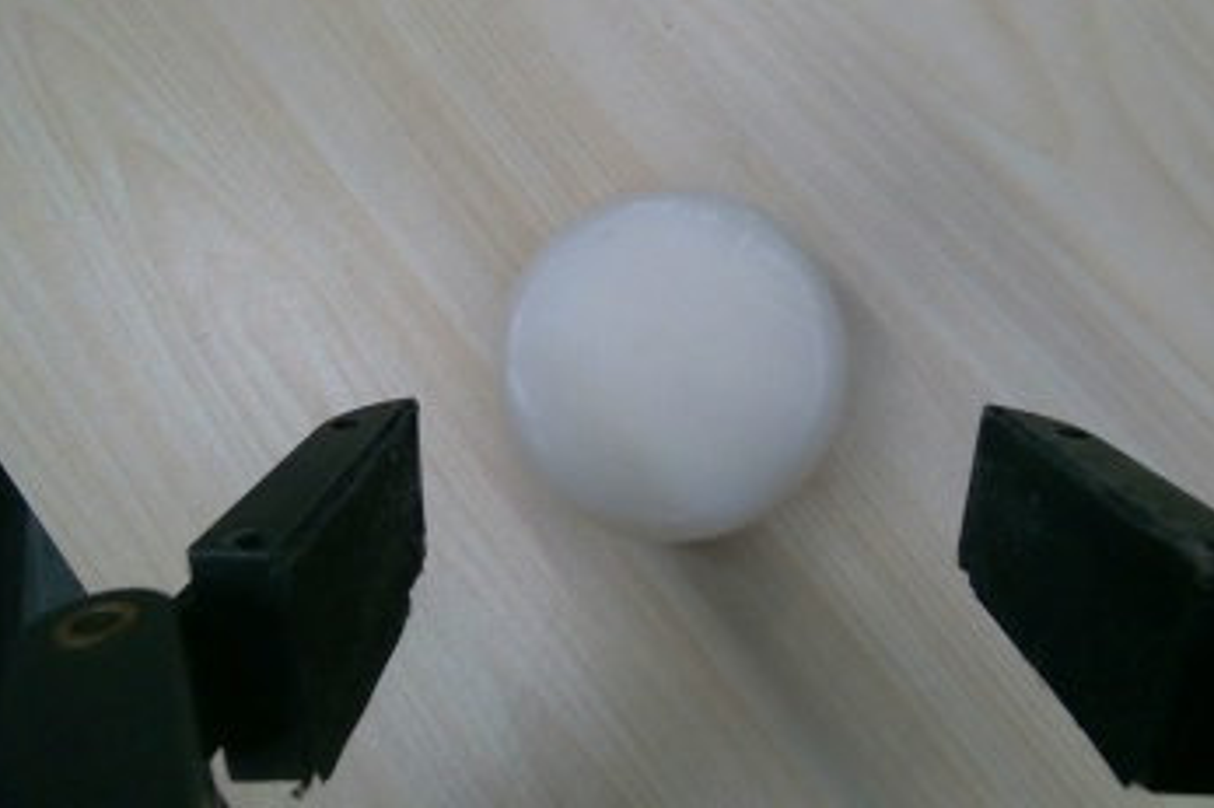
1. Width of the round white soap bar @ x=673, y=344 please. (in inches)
2.4 inches
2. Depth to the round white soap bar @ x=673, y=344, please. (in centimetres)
13.2 centimetres
